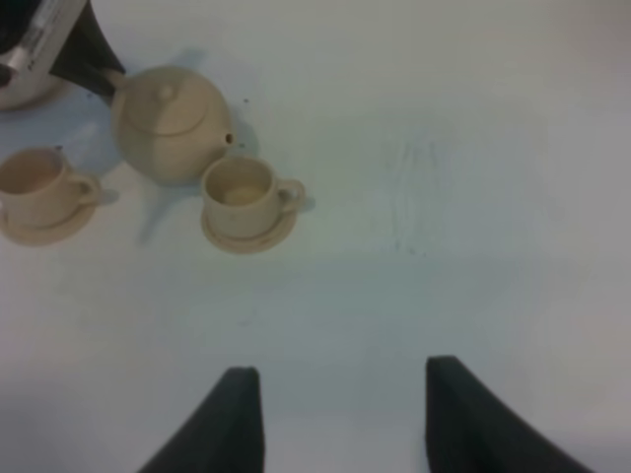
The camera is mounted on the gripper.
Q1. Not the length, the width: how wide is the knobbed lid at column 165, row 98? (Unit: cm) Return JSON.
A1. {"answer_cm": 5.9}

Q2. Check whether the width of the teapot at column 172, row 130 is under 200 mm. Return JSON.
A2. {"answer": true}

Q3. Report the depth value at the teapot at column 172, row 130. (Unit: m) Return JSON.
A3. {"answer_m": 0.439}

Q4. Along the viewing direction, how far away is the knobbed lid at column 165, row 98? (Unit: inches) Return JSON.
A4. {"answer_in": 17.1}

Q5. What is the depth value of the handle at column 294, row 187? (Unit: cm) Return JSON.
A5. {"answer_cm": 46.2}

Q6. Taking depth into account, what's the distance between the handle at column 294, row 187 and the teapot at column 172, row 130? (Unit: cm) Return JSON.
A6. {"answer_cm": 10.0}

